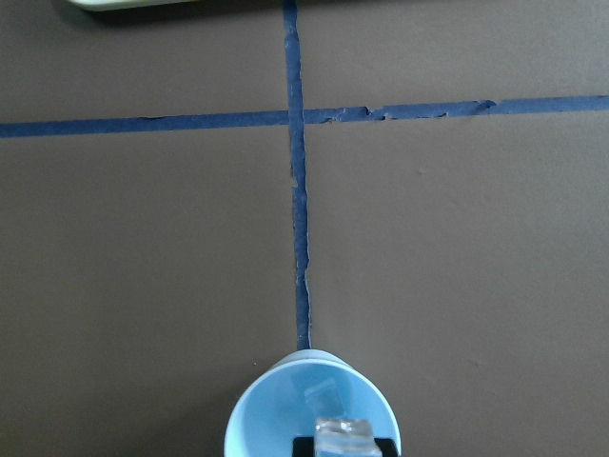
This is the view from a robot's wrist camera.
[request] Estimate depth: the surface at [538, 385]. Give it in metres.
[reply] 0.275 m
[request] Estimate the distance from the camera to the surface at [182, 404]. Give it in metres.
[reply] 0.276 m
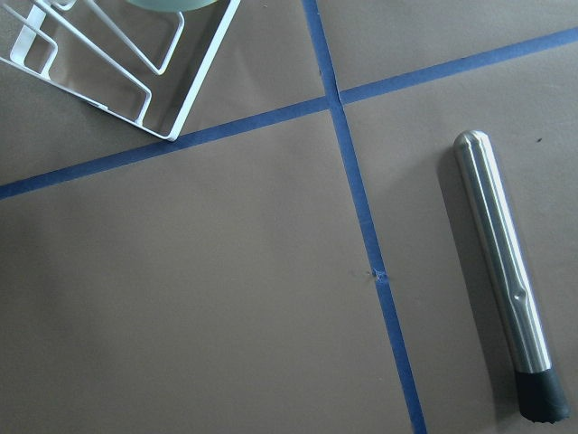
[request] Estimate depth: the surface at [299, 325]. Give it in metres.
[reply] 0.314 m
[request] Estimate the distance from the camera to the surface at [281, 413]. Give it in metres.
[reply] 0.316 m
